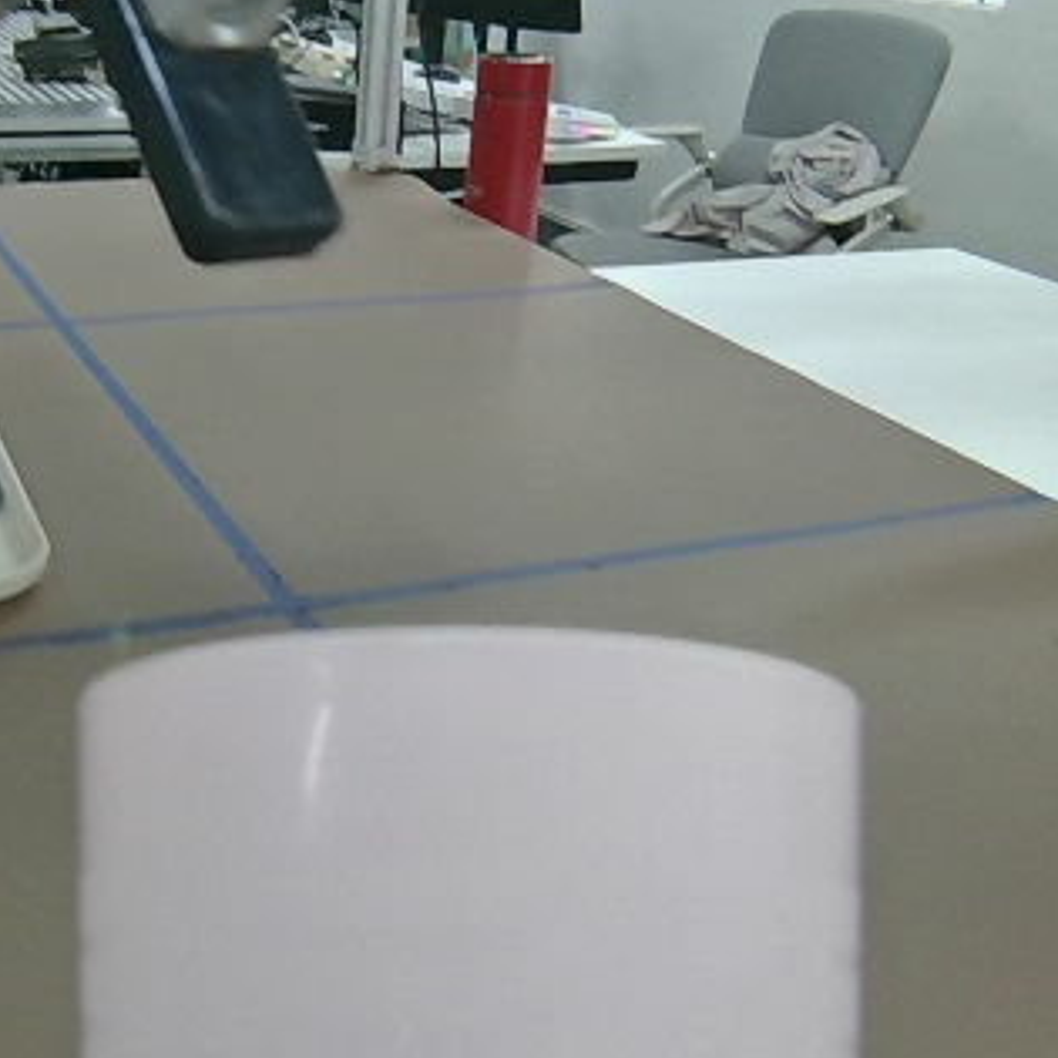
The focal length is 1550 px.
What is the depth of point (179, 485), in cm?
64.4
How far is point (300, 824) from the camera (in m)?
0.103
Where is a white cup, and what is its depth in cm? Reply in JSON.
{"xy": [471, 915], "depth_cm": 10.0}
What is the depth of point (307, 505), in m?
0.637
